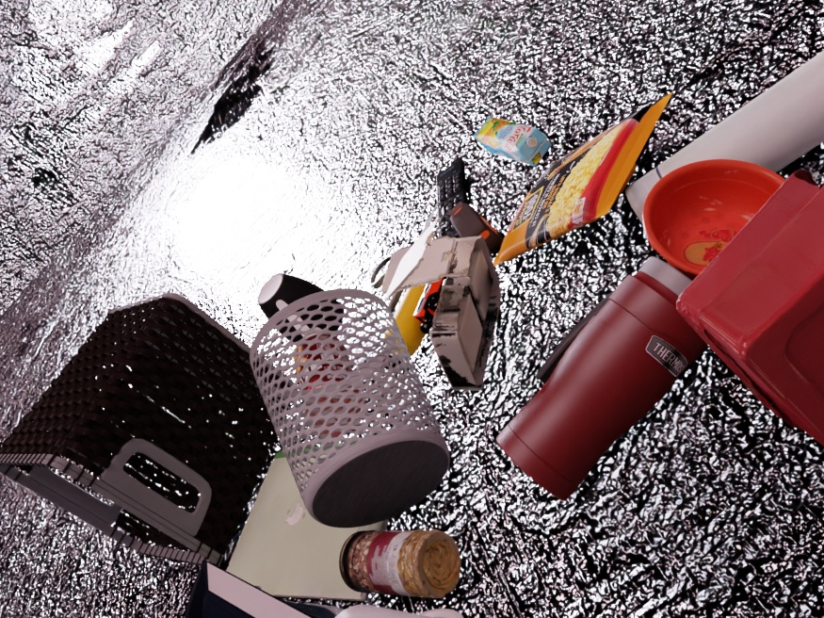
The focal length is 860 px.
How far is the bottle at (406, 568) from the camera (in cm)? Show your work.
Edge pixels: (340, 564), (460, 564)
Actual size across the line of sight ≈ 10.8 cm
Apparent size = 460 − 340 = 120 px
Depth = focal length × actual size / apparent size = 860 × 10.8 / 120 = 77.4 cm
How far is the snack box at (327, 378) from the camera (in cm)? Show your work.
Edge pixels: (316, 332), (339, 436)
Actual size across the line of sight ≈ 12.8 cm
Apparent size = √((339 − 316)² + (436 − 332)²) = 107 px
Depth = focal length × actual size / apparent size = 860 × 12.8 / 107 = 102.9 cm
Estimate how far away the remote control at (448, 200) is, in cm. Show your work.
Edge pixels: (454, 159), (455, 237)
Actual size across the line of sight ≈ 10.2 cm
Apparent size = √((455 − 454)² + (237 − 159)²) = 78 px
Depth = focal length × actual size / apparent size = 860 × 10.2 / 78 = 112.5 cm
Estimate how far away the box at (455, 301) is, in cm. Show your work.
Edge pixels: (454, 237), (455, 387)
Actual size across the line of sight ≈ 15.2 cm
Apparent size = √((455 − 454)² + (387 − 237)²) = 150 px
Depth = focal length × actual size / apparent size = 860 × 15.2 / 150 = 87.1 cm
